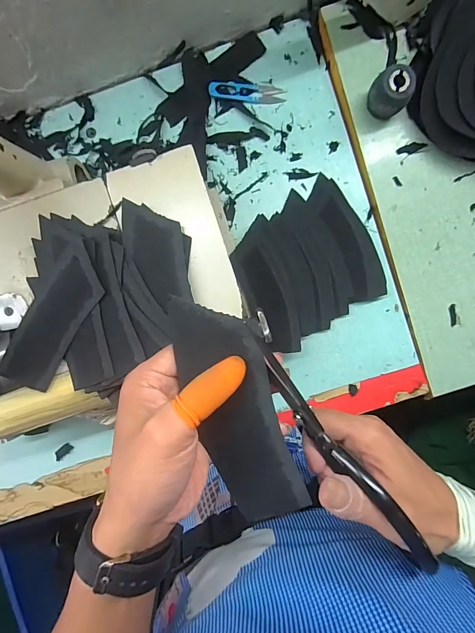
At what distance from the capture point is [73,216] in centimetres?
31.5

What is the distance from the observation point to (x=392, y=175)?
0.452m

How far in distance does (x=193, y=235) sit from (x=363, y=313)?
271 mm

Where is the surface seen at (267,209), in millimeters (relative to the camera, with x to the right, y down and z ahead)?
(40, -146, 462)

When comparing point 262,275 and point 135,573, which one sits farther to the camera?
point 262,275

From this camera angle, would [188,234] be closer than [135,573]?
No

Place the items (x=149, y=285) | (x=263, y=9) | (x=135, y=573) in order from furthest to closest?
(x=263, y=9) → (x=149, y=285) → (x=135, y=573)

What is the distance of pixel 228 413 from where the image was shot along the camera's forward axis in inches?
8.54

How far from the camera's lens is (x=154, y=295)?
1.033 ft

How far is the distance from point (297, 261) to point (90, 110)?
352 millimetres

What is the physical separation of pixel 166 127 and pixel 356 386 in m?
0.445

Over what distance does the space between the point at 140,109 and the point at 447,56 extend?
1.271 ft

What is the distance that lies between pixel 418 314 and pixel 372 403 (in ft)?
0.454

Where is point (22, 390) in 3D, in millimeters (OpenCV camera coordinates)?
(-221, 75, 348)

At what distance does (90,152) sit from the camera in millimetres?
472

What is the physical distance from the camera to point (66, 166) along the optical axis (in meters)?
0.359

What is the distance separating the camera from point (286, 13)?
1.465 ft

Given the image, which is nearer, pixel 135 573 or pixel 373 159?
pixel 135 573

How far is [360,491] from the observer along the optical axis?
0.189 metres

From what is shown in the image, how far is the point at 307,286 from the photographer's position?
0.460m

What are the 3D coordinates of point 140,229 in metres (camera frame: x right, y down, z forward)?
(-0.091, -0.082, 0.318)

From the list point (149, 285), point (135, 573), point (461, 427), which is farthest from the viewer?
point (461, 427)

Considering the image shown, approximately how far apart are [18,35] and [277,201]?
337 mm
